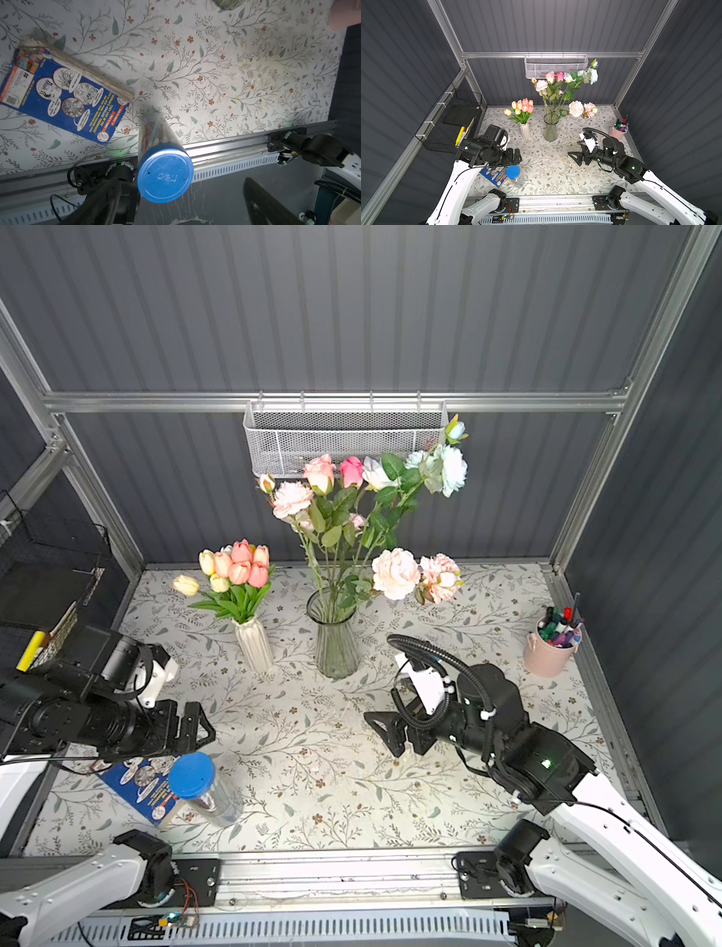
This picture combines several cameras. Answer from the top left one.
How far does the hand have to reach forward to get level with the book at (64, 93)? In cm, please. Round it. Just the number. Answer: 17
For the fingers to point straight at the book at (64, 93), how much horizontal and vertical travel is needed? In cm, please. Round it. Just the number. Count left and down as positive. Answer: [22, -1]
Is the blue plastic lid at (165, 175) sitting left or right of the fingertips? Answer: left
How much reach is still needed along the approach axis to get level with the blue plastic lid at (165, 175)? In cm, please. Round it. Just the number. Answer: 3
